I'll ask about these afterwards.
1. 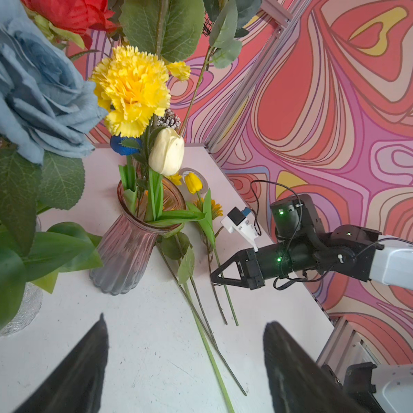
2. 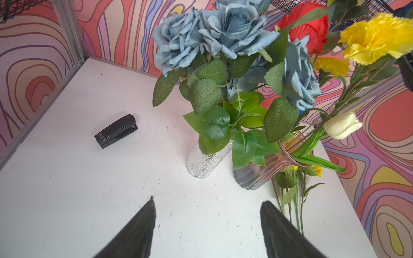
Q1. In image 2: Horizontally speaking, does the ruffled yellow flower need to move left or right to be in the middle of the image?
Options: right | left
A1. left

